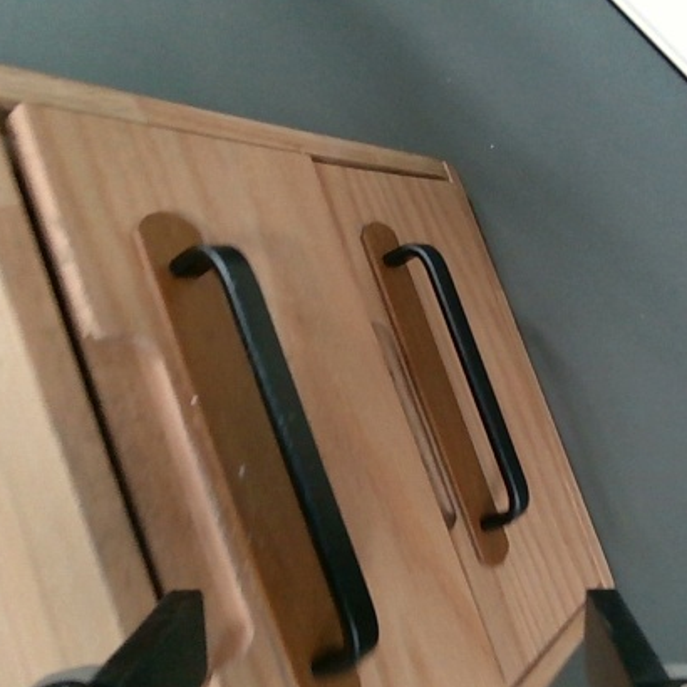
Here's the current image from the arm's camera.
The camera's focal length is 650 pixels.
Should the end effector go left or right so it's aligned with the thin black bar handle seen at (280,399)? Easy: left.
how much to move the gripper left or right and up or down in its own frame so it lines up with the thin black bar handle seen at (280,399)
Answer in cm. You'd move 4.4 centimeters left and 3.6 centimeters up.
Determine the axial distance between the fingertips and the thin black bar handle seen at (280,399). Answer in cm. 8.4 centimeters ahead.
